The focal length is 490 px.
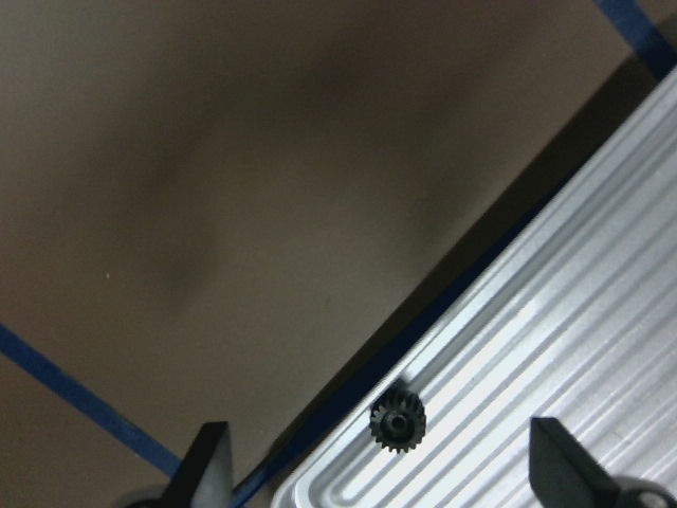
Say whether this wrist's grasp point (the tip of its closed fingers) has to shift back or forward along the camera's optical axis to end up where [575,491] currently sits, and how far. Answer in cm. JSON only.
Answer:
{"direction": "back", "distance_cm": 4.4}

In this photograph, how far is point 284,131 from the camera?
17.4 centimetres

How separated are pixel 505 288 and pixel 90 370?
166mm

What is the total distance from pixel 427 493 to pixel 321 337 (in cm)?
8.3

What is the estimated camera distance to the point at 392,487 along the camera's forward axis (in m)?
0.208

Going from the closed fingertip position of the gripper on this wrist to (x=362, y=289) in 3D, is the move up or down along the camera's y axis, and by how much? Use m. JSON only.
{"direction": "up", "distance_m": 0.044}

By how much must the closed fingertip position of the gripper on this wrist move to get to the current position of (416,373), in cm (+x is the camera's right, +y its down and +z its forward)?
(1.8, -1.0, 3.6)

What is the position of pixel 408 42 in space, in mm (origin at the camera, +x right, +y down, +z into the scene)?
(23, -72, 168)

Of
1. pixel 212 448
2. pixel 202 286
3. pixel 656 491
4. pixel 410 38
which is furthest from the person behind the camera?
pixel 202 286

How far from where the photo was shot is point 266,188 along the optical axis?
0.589 ft

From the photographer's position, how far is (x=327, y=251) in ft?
0.611

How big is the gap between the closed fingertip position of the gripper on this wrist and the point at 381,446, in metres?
0.035

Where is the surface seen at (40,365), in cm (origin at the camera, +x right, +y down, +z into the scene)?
(-11.9, 4.4, 19.4)

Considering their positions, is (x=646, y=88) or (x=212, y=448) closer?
(x=212, y=448)

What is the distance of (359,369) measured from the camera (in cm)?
19.8

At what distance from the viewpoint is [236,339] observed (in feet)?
0.637

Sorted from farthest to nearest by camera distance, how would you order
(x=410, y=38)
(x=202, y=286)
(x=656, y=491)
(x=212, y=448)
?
1. (x=202, y=286)
2. (x=410, y=38)
3. (x=212, y=448)
4. (x=656, y=491)

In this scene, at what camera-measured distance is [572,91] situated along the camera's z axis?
0.565 feet

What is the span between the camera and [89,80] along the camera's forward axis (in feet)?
0.548

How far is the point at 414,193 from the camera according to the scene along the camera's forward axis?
0.181m

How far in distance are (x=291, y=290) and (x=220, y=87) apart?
0.078 metres

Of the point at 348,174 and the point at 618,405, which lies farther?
the point at 618,405

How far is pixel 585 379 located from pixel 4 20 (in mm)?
248

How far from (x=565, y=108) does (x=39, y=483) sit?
25.9 cm

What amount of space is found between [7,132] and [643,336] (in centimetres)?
24.8

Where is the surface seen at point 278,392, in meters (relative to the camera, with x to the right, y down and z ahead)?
(-0.025, 0.056, 0.200)

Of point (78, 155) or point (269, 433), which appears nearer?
point (78, 155)
